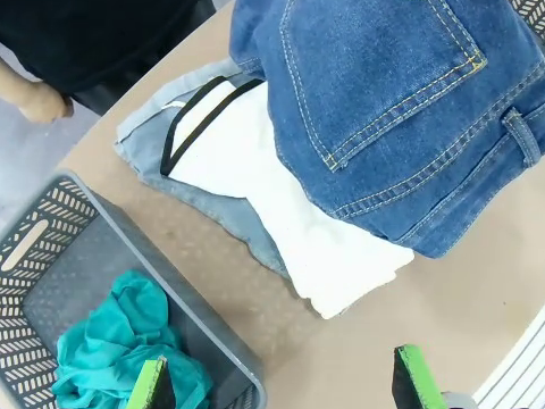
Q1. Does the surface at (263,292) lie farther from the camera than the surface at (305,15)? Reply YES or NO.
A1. YES

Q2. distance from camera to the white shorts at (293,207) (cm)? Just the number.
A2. 42

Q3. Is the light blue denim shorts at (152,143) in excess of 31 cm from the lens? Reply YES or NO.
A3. YES

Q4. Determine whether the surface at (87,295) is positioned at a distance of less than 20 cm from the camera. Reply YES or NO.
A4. NO

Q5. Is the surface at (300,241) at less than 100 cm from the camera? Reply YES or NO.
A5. YES

